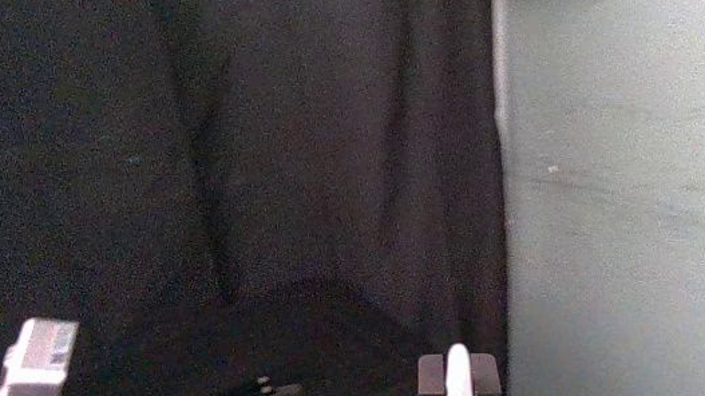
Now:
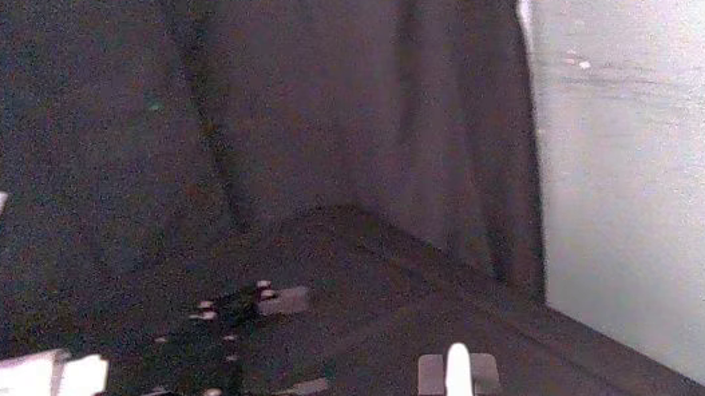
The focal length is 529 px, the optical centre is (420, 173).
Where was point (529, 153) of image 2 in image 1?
[499, 240]
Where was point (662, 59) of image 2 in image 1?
[619, 173]
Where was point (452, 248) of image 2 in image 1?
[423, 322]
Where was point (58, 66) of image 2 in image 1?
[76, 144]
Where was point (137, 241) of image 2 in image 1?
[127, 306]
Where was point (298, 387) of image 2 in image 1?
out of view
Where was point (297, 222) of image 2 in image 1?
[280, 293]
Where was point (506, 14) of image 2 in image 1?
[485, 114]
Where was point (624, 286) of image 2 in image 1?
[579, 370]
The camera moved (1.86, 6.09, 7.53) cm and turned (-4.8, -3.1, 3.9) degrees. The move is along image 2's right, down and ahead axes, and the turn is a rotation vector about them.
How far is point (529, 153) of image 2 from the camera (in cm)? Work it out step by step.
Same point in image 1: (499, 240)
Lens distortion: small
Corrected for the turn = (499, 240) rotated by (4.8, 3.1, -3.9) degrees = (531, 189)
Parallax in y = 189 - 153 = 36 px
Pixels from centre = 189 - 173 = 16 px
Depth = (focal length · move down - pixels from centre · move ahead) / parallax = (529 · 6.09 - 16 · 7.53) / 36 = (3221.61 - 120.48) / 36 = 3101.13 / 36 = 86.1 cm
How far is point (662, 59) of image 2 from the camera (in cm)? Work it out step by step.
Same point in image 1: (619, 173)
Lens distortion: small
Corrected for the turn = (619, 173) rotated by (4.8, 3.1, -3.9) degrees = (651, 113)
Parallax in y = 113 - 59 = 54 px
Pixels from centre = 113 - 173 = -60 px
Depth = (focal length · move down - pixels from centre · move ahead) / parallax = (529 · 6.09 - (-60) · 7.53) / 54 = (3221.61 - (-451.8)) / 54 = 3673.41 / 54 = 68.0 cm
